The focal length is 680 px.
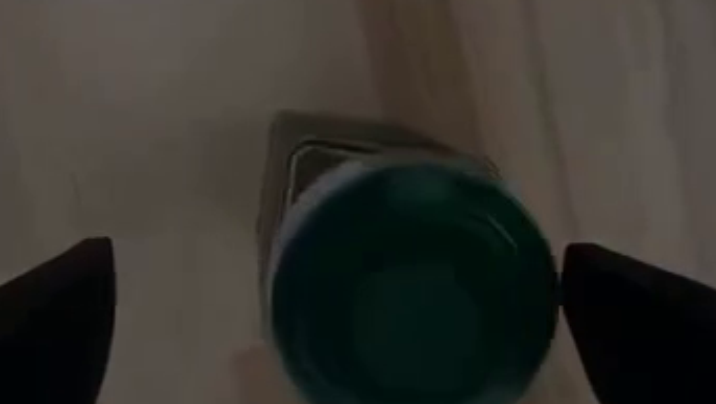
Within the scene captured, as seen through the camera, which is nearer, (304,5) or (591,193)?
(304,5)

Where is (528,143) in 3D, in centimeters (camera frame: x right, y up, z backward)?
(5.2, 1.9, -21.8)

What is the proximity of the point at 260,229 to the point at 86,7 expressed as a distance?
84mm

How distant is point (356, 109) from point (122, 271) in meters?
0.087

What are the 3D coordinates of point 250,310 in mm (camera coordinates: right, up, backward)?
(-34, -34, -214)

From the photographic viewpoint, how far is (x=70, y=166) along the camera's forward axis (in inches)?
7.69

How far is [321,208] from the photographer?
10.2cm

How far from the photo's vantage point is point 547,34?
212mm

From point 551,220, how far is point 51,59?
0.162 m

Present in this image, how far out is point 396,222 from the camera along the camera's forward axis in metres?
0.103

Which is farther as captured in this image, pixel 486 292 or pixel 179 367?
pixel 179 367

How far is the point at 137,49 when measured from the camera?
0.629 ft

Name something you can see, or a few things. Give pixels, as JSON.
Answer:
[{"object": "green-lidded glass spice jar", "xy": [409, 300]}]

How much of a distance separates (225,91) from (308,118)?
26mm

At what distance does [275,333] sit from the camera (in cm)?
10.7

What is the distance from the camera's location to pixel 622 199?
22.7 centimetres

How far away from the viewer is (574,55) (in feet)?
0.704
